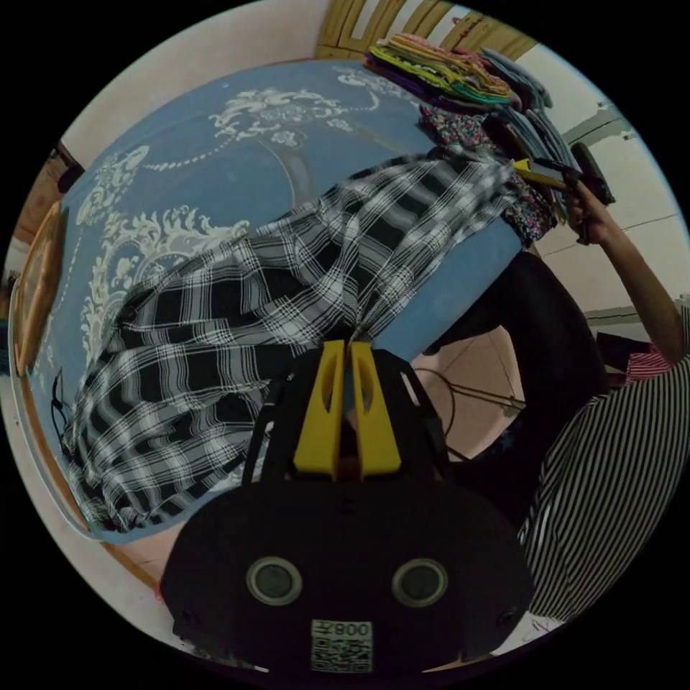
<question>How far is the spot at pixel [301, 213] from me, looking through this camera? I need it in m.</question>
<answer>0.248</answer>
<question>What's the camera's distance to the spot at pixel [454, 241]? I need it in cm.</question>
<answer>28.7</answer>
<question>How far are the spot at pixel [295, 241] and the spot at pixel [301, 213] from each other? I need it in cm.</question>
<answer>5.4</answer>
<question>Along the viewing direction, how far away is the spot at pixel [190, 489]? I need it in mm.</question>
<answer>195</answer>
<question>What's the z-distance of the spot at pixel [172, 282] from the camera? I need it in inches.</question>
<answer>8.1</answer>
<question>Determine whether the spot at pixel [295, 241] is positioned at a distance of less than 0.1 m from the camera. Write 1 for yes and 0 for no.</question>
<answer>0</answer>
